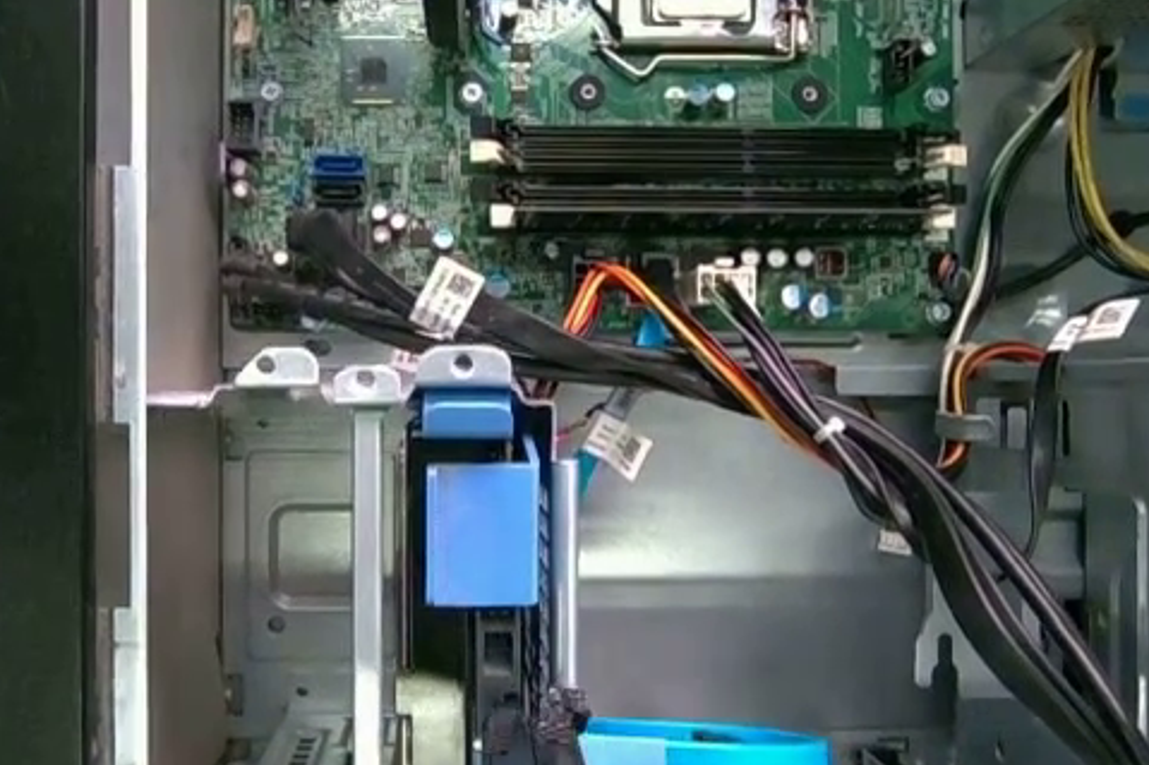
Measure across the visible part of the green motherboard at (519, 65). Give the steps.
Real size ≈ 24.4 cm
Opposite edges: (229, 65), (953, 65)
Apparent size = 953 - 229 = 724 px
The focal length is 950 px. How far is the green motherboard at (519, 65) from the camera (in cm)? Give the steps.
Depth = focal length * real size / apparent size = 950 * 24.4 / 724 = 32.0 cm
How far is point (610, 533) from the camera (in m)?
0.33
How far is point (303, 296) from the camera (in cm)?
26.2
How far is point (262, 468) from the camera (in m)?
0.33
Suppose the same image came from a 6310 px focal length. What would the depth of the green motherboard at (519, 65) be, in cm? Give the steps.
Depth = focal length * real size / apparent size = 6310 * 24.4 / 724 = 212.7 cm
